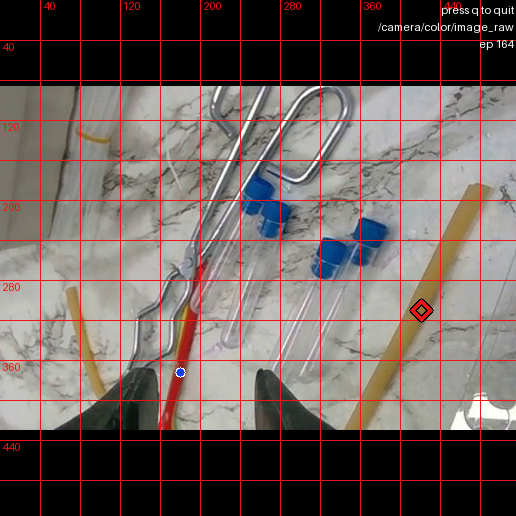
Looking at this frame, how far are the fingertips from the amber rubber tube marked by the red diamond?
About 11.0 centimeters.

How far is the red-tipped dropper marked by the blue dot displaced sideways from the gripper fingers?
Left 2.1 centimeters.

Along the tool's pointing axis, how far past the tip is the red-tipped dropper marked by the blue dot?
About 8.9 centimeters.

